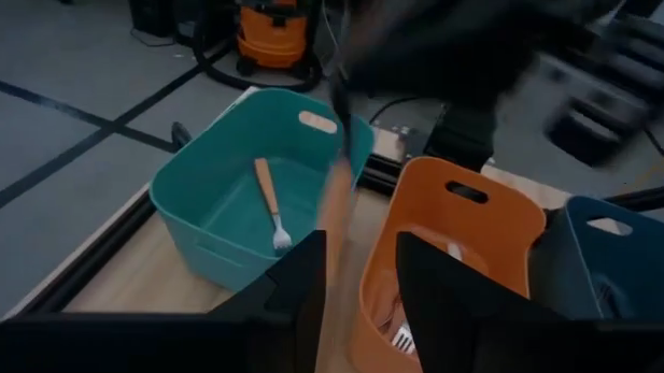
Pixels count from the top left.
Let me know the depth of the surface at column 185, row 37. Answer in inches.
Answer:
102 inches, roughly.
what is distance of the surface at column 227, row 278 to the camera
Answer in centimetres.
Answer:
I'd say 37 centimetres.
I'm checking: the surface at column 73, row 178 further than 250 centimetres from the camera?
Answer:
no
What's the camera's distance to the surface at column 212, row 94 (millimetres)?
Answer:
Approximately 2207 millimetres.
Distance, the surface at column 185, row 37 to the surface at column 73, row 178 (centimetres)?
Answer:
roughly 153 centimetres
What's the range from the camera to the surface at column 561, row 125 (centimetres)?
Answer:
Roughly 16 centimetres.
